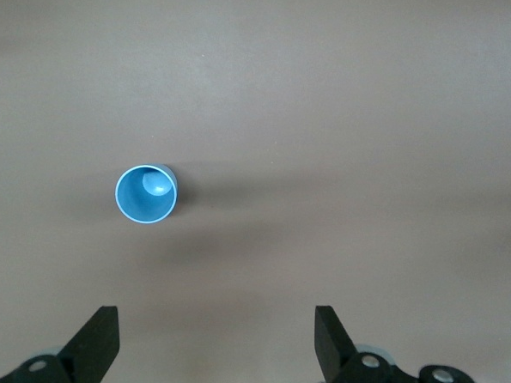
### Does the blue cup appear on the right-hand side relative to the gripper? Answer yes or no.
no

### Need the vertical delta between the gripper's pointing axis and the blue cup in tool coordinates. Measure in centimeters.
up by 3.0

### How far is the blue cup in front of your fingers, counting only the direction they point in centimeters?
36.3

